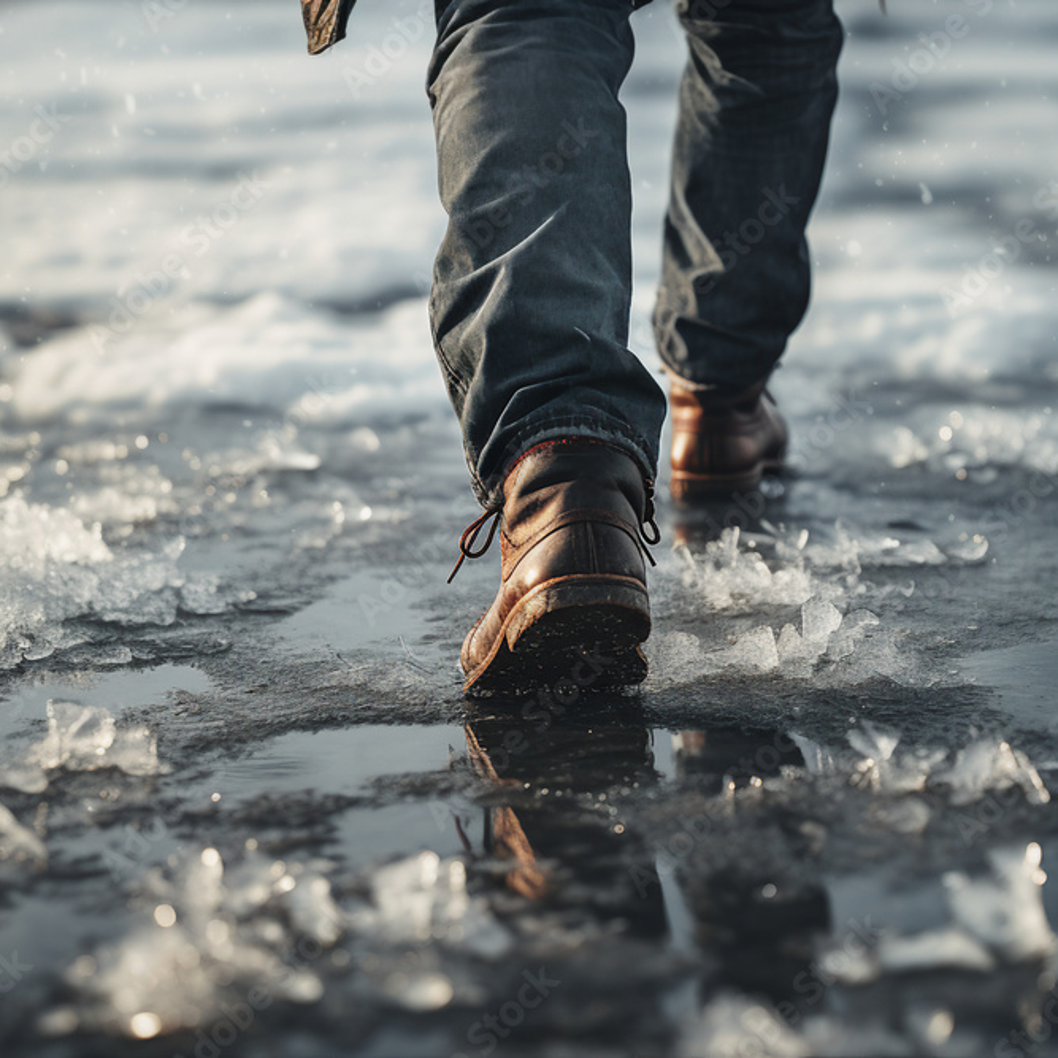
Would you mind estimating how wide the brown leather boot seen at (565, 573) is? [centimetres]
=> ~12cm.
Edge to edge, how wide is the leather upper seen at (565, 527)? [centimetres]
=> ~11cm.
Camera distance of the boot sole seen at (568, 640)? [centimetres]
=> ~117cm.
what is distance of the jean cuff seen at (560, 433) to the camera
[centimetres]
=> ~118cm.
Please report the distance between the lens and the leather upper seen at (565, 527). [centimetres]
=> ~115cm.
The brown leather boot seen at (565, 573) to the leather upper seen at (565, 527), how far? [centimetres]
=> ~3cm.
